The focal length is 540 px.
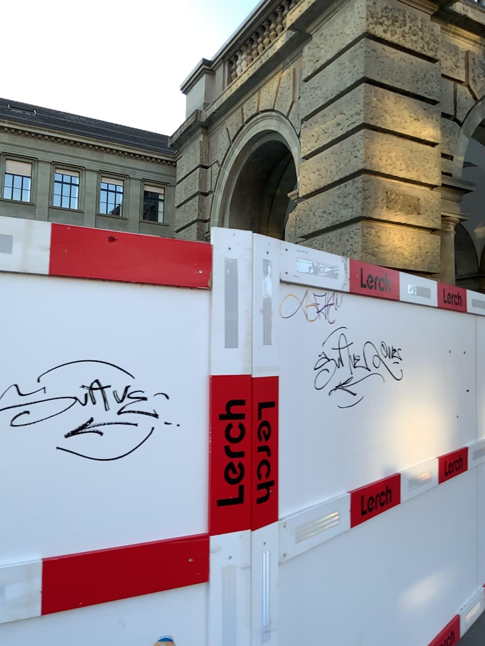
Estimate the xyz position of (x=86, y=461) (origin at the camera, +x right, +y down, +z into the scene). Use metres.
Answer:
(-0.45, 0.42, 1.55)

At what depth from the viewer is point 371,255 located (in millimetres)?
2660

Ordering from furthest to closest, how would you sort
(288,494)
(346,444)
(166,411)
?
(346,444) → (288,494) → (166,411)

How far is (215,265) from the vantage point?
1799 mm

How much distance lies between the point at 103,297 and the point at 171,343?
0.84 ft

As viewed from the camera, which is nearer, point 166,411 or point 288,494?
point 166,411

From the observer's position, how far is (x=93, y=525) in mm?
1547

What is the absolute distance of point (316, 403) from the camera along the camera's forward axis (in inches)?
83.0

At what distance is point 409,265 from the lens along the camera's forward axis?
276 cm

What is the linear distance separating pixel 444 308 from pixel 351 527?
1.40 m

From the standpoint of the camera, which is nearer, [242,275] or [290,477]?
[242,275]

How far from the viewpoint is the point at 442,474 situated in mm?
3023

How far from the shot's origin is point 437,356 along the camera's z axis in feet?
9.97

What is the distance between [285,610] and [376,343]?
1193 mm

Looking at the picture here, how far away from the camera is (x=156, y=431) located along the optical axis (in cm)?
167

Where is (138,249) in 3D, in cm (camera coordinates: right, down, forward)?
(-31, -20, 163)

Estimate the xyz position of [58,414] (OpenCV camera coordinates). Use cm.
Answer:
(-52, 28, 152)

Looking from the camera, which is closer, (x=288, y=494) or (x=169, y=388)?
(x=169, y=388)

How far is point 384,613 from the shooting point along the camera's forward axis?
8.15 feet

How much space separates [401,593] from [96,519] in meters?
1.80

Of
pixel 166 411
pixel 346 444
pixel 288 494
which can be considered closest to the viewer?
pixel 166 411

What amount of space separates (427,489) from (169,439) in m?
1.83

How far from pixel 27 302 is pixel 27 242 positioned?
0.17 meters
